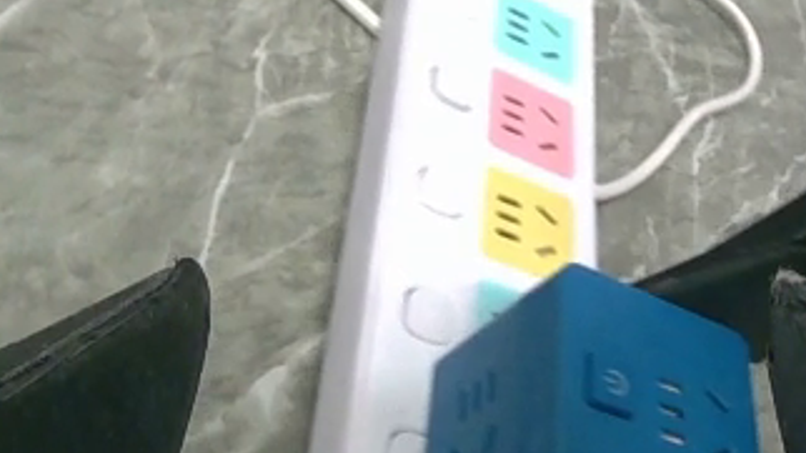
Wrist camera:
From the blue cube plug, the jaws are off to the left as seen in the photo.
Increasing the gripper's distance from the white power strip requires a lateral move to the right.
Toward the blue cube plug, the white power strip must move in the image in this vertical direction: down.
